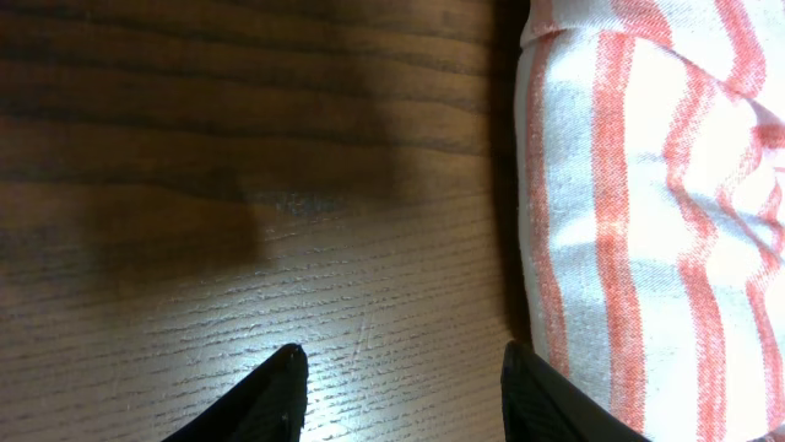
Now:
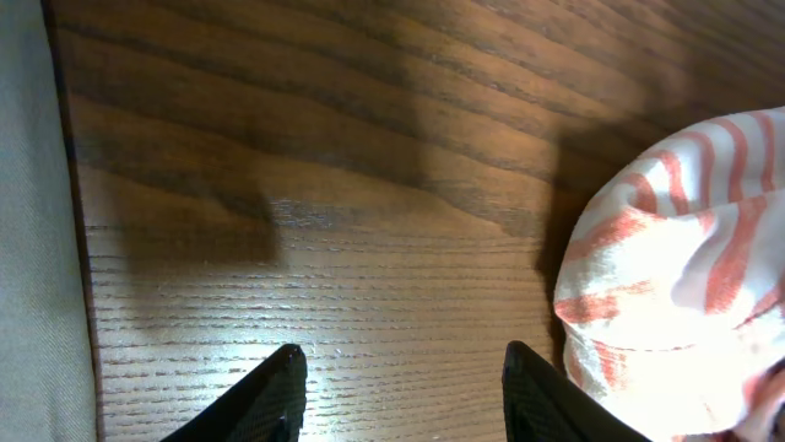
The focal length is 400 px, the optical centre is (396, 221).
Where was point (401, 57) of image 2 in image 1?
[38, 22]
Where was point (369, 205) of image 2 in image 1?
[64, 216]
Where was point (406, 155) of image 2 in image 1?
[97, 145]
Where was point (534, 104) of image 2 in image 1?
[274, 48]
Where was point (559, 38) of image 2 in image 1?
out of view
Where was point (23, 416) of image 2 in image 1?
out of view
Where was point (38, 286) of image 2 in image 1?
out of view
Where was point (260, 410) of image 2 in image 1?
on the gripper
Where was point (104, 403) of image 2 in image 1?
out of view
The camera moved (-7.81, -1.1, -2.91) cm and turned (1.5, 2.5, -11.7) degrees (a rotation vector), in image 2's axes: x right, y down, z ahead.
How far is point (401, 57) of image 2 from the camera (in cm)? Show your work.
In image 1: (38, 22)
Lens distortion: small
With the camera's turn undone = (38, 22) rotated by (-1.5, -2.5, 11.7) degrees = (60, -44)
Disparity in x = 60 − 401 = -341 px
Pixels from centre = 60 − 396 = -336 px
Depth = (focal length × move right − pixels from centre × move ahead) / disparity = (400 × (-7.81) − (-336) × (-2.91)) / (-341) = (-3124 − 977.76) / (-341) = -4101.76 / (-341) = 12.0 cm
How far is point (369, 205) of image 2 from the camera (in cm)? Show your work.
In image 1: (64, 216)
Lens distortion: small
With the camera's turn undone = (64, 216) rotated by (-1.5, -2.5, 11.7) degrees = (42, 155)
Disparity in x = 42 − 369 = -327 px
Pixels from centre = 42 − 396 = -354 px
Depth = (focal length × move right − pixels from centre × move ahead) / disparity = (400 × (-7.81) − (-354) × (-2.91)) / (-327) = (-3124 − 1030.14) / (-327) = -4154.14 / (-327) = 12.7 cm
